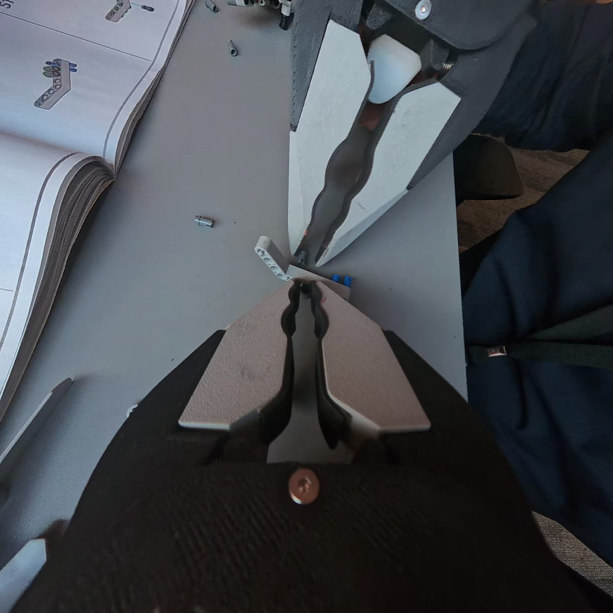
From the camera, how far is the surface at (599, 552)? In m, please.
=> 0.186 metres
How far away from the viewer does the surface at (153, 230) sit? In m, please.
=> 0.149 metres
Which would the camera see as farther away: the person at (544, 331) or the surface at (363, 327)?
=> the person at (544, 331)
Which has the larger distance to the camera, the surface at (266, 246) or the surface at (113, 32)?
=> the surface at (113, 32)
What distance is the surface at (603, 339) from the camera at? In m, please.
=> 0.186 metres
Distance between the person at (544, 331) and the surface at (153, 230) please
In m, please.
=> 0.293 metres
